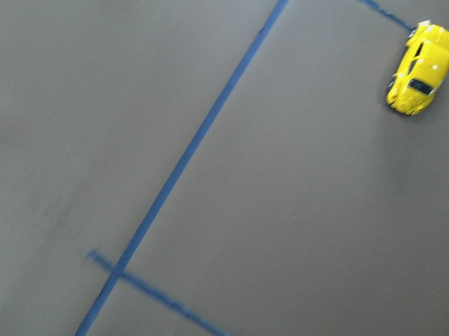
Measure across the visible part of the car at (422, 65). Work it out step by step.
Real span ≈ 11.2 cm
Opposite edges: (402, 113), (440, 26)
Span in pixels = √((440 − 402)² + (113 − 26)²) = 95 px
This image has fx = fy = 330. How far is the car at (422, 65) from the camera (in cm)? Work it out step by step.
Depth = focal length × real span ÷ span in pixels = 330 × 11.2 ÷ 95 = 38.9 cm
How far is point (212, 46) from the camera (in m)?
0.383
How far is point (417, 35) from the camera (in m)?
0.395
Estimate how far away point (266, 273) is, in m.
0.352
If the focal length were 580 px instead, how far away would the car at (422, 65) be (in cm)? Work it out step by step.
Depth = focal length × real span ÷ span in pixels = 580 × 11.2 ÷ 95 = 68.4 cm
